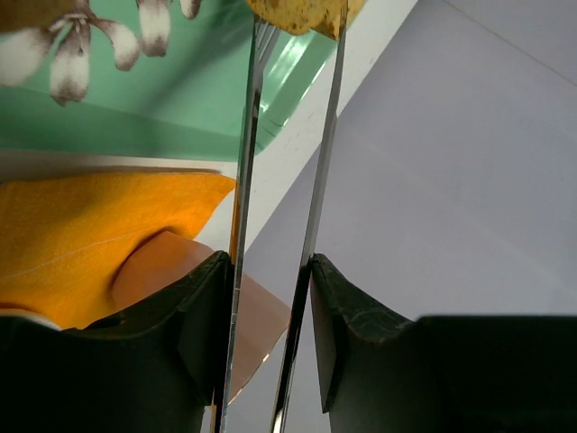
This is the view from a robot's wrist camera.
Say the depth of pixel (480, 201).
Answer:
The distance between the lens and pixel (480, 201) is 23.6 inches.
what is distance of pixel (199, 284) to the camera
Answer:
From the viewpoint of this photo, pixel (199, 284) is 4.1 inches away.
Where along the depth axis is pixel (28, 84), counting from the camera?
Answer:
Measured from the camera, pixel (28, 84) is 4.1 inches away.
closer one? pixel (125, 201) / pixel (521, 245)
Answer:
Comparing how far pixel (125, 201) and pixel (521, 245) are from the camera, the nearer is pixel (125, 201).
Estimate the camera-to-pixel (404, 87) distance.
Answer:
Measured from the camera, pixel (404, 87) is 23.8 inches away.
